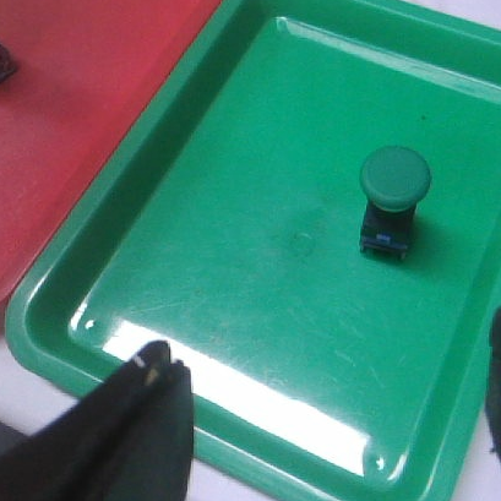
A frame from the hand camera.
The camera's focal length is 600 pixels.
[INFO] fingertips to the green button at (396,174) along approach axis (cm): 21
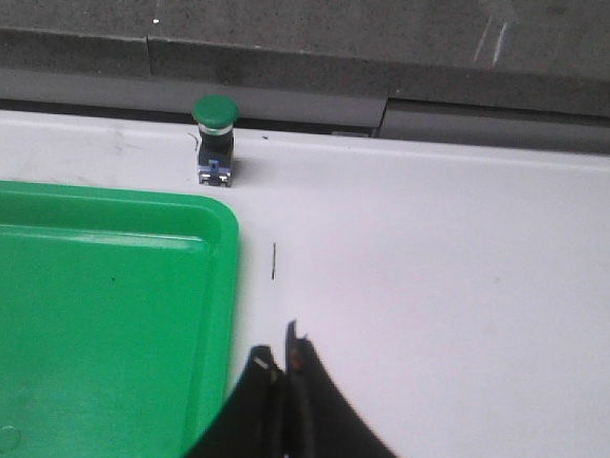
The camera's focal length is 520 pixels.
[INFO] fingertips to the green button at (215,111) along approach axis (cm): 34
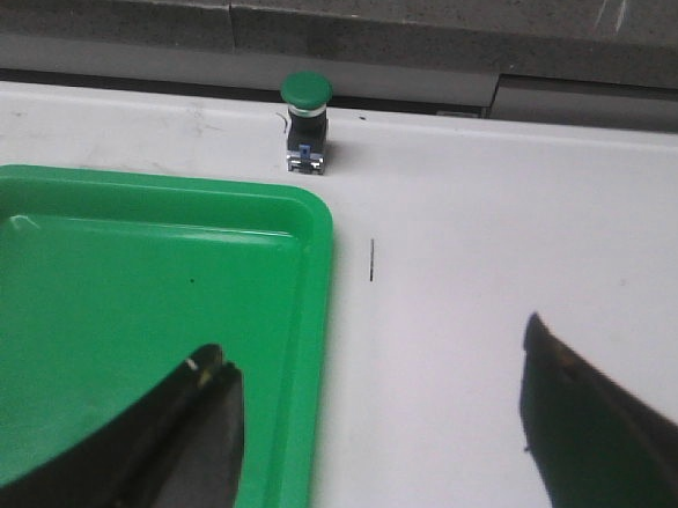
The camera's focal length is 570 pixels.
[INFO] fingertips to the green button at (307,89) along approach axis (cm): 33
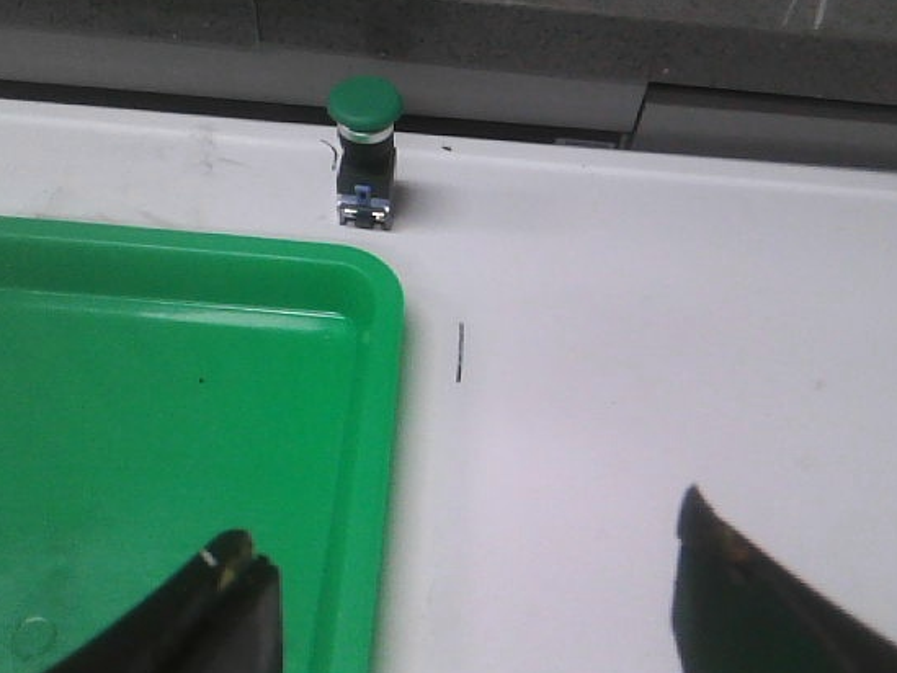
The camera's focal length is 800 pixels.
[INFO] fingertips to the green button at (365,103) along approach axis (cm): 32
